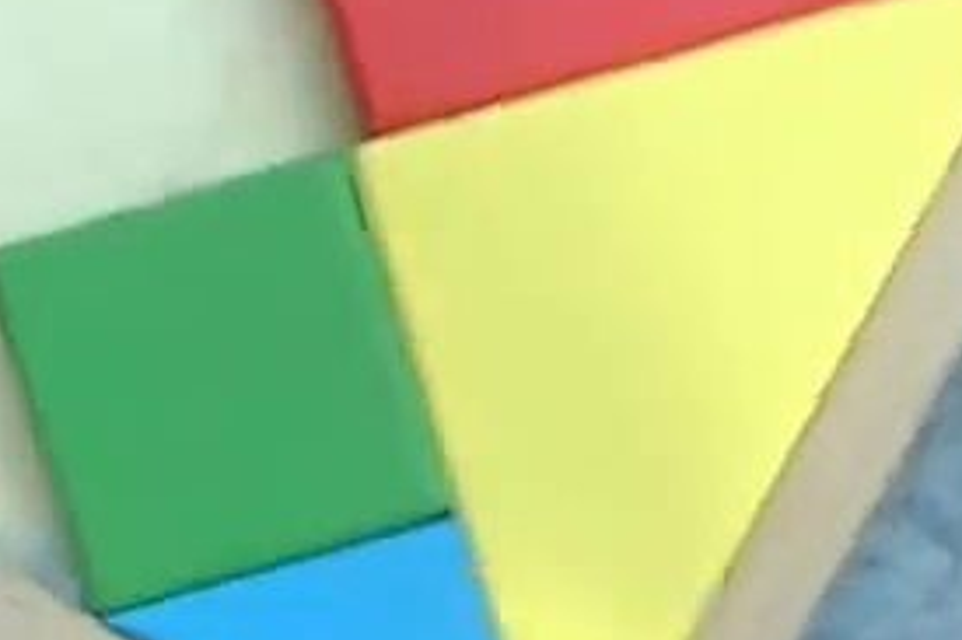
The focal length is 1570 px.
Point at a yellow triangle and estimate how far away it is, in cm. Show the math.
Pixel: (641, 257)
Endpoints: (364, 148), (821, 397)
Size in the image = sqrt((821 - 364)^2 + (397 - 148)^2) = 520 px
Physical size: about 4.9 cm
Depth = focal length * physical size / size in the image = 1570 * 4.9 / 520 = 14.8 cm
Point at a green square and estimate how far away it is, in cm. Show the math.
Pixel: (229, 421)
Endpoints: (165, 203), (270, 566)
Size in the image = sqrt((270 - 165)^2 + (566 - 203)^2) = 378 px
Physical size: about 3.6 cm
Depth = focal length * physical size / size in the image = 1570 * 3.6 / 378 = 15.0 cm
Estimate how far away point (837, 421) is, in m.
0.150
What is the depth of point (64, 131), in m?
0.154
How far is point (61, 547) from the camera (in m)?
0.155
